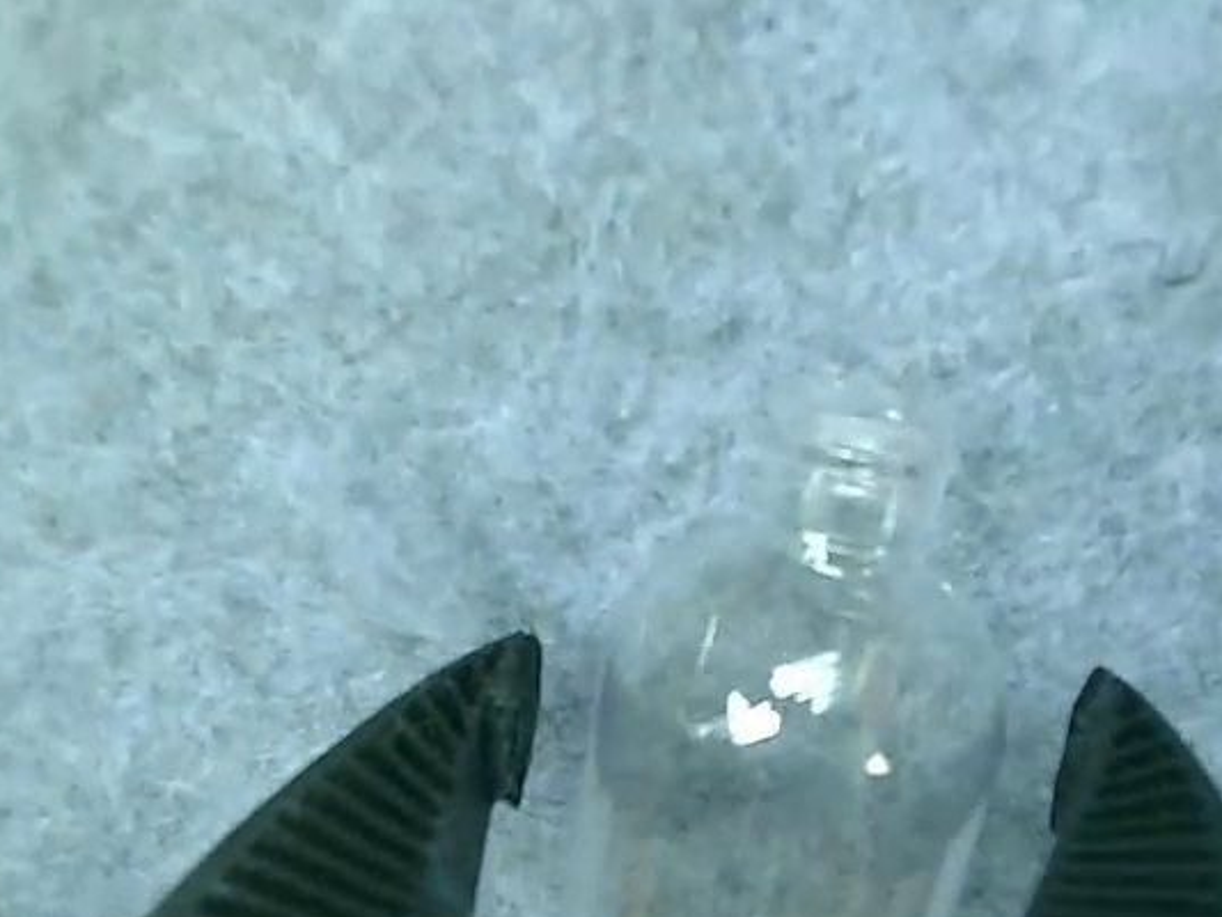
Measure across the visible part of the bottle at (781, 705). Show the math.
True span ≈ 5.1 cm
Opposite edges: (601, 680), (1003, 737)
Span in the image = √((1003 − 601)² + (737 − 680)²) = 406 px
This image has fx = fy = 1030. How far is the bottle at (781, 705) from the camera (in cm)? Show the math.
Distance from the camera = focal length × true span / span in the image = 1030 × 5.1 / 406 = 12.9 cm
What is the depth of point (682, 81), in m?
0.108
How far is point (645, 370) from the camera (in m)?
0.118
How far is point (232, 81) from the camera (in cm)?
11.0
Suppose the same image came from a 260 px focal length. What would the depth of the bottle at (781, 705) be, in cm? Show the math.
Distance from the camera = focal length × true span / span in the image = 260 × 5.1 / 406 = 3.3 cm
